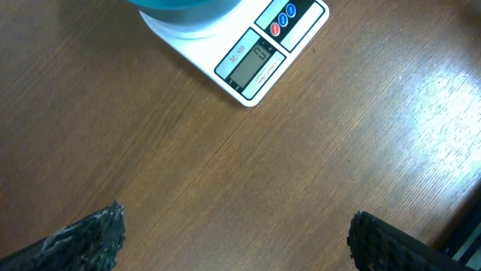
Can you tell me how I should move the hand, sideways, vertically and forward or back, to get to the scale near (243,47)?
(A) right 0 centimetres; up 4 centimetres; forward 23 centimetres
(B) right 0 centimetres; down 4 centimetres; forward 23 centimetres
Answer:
A
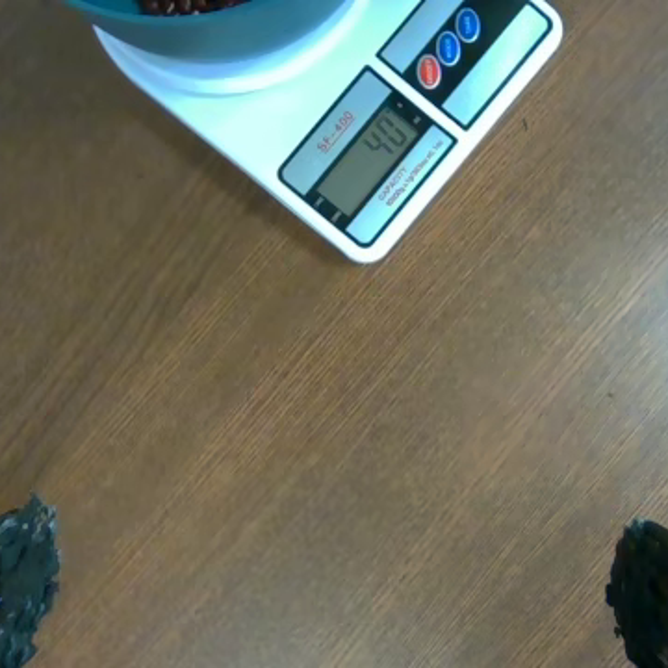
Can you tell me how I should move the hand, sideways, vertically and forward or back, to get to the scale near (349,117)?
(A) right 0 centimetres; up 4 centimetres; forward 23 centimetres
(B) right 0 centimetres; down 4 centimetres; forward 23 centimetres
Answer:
A
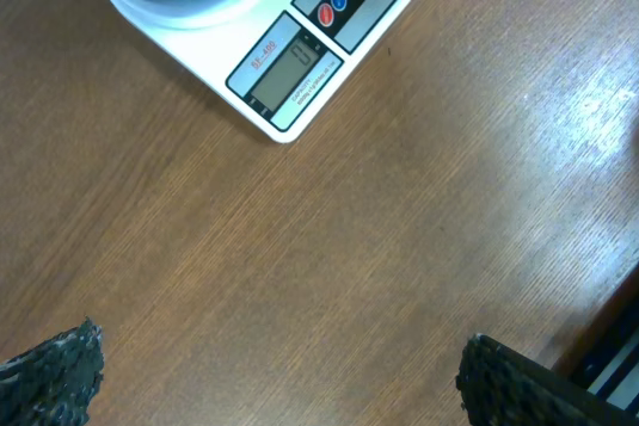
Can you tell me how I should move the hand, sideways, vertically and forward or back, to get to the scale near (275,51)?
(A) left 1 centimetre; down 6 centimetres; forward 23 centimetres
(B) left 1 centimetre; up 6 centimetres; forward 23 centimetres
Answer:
B
